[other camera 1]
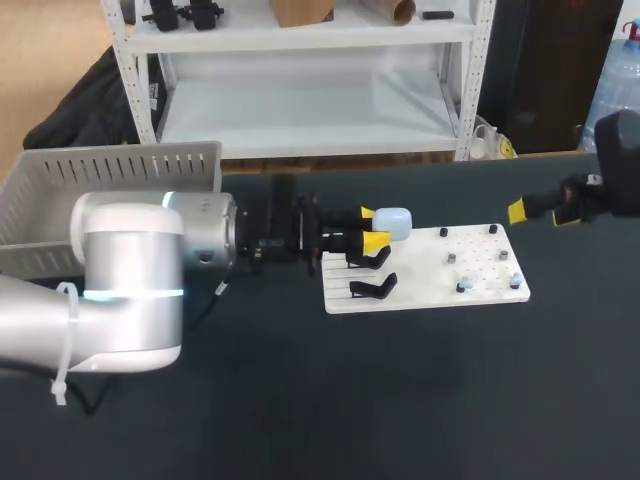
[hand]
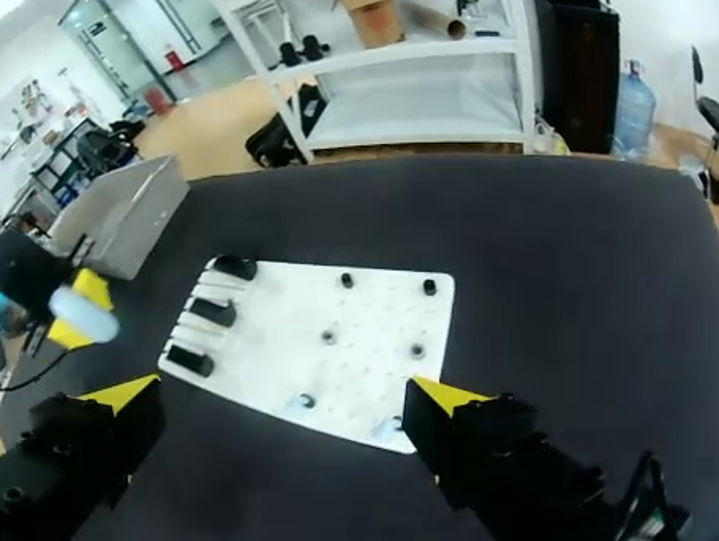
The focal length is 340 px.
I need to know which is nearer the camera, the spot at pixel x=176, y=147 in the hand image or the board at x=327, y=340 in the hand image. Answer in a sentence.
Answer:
That would be the board at x=327, y=340 in the hand image.
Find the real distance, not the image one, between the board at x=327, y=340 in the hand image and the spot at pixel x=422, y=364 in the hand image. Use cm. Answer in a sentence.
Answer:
The distance is about 8.6 cm.
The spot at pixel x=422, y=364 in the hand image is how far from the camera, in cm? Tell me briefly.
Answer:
Around 26.5 cm.
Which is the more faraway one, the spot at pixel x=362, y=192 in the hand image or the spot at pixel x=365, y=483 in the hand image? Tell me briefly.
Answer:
Probably the spot at pixel x=362, y=192 in the hand image.
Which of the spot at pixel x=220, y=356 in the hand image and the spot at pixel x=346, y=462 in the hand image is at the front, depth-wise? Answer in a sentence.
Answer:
The nearer one is the spot at pixel x=346, y=462 in the hand image.
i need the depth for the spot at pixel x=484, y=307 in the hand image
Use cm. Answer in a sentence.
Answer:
The camera is 28.1 cm from the spot at pixel x=484, y=307 in the hand image.
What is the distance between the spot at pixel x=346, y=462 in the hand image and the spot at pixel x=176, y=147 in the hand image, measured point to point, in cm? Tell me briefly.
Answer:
Close to 315.7 cm.
